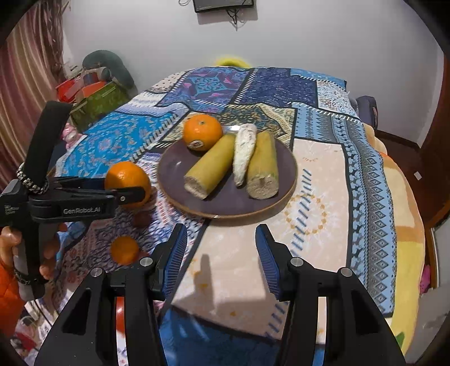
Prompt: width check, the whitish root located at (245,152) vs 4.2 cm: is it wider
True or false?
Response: False

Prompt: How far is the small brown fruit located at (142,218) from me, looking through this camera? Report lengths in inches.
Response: The small brown fruit located at (142,218) is at a depth of 7.9 in.

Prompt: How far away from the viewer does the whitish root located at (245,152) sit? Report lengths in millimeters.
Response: The z-distance from the camera to the whitish root located at (245,152) is 202 mm.

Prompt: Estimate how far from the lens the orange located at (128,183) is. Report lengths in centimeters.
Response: In camera coordinates, the orange located at (128,183) has a depth of 18.9 cm.

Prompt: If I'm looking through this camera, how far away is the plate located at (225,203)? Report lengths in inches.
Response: The distance from the camera to the plate located at (225,203) is 7.8 in.

